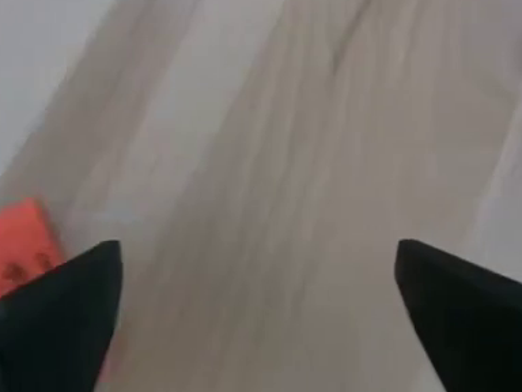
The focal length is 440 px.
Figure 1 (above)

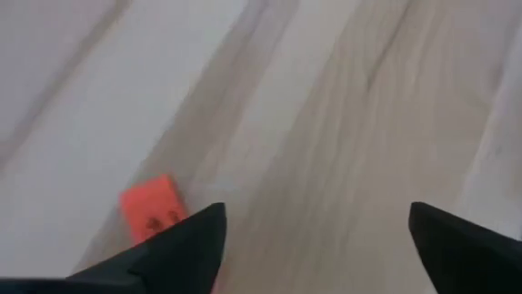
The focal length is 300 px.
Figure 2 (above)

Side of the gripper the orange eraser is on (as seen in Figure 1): left
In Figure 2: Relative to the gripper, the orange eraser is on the left.
